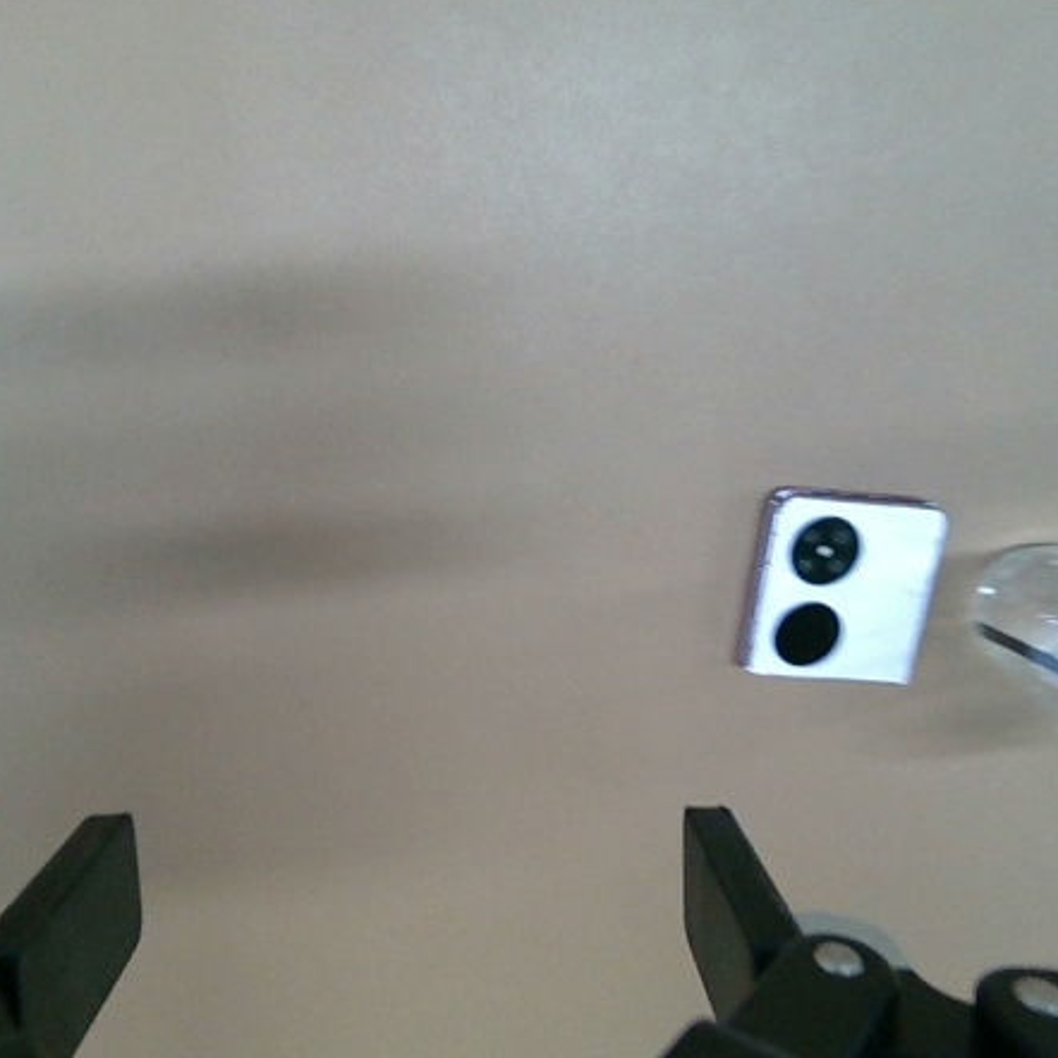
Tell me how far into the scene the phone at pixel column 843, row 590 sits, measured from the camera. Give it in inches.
15.9in
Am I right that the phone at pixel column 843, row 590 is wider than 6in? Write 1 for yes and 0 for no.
0
